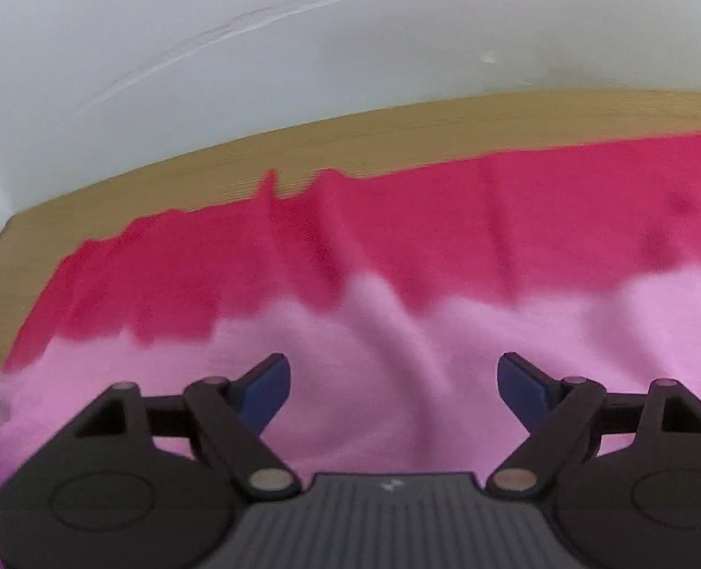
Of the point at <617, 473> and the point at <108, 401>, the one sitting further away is the point at <108, 401>.
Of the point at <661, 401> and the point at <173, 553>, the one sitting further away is the point at <661, 401>.
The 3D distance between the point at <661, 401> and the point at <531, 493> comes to 4 cm.
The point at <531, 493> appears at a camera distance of 5 cm.
